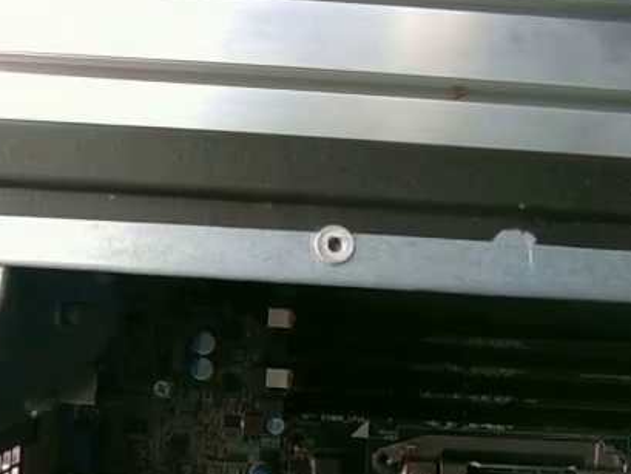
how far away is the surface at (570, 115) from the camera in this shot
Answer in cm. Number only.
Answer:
26.3
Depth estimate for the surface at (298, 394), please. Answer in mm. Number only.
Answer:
218
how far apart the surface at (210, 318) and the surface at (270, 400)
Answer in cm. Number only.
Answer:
3.7
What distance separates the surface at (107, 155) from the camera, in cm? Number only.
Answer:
7.6
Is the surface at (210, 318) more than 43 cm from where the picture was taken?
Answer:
nope
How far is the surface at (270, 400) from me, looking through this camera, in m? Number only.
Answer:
0.214
